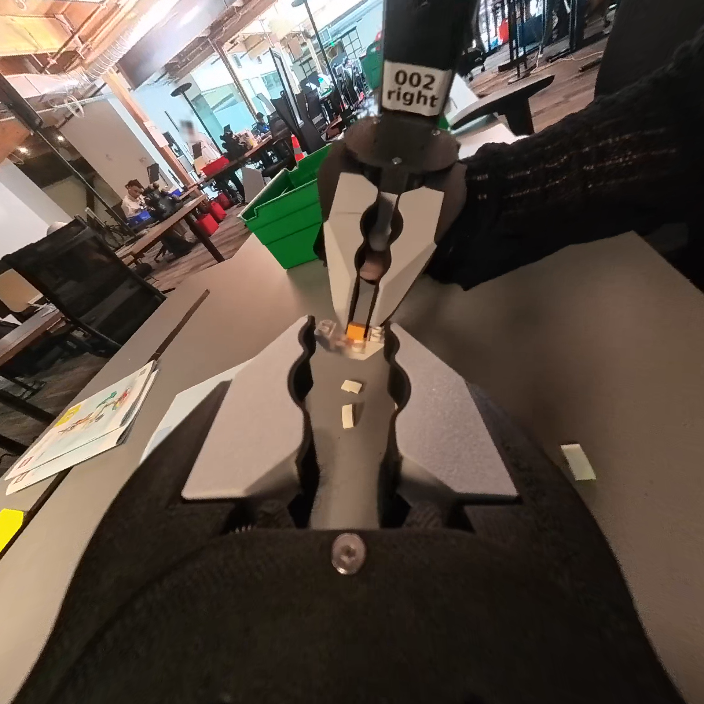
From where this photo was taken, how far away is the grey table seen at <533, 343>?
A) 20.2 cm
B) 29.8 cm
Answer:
A)
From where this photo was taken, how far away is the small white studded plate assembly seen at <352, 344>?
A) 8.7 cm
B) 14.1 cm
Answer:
B)
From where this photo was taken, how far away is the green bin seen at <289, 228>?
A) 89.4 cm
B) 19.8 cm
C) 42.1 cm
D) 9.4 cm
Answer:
C)
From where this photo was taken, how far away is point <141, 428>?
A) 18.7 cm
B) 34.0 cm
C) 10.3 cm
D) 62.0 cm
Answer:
B)
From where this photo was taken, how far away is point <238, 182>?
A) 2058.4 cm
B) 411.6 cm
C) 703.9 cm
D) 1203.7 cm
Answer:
B)
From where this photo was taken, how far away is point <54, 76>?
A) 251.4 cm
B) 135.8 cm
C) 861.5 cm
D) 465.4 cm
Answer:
D)
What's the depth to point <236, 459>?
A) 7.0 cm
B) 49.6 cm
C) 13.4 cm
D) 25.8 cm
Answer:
A)
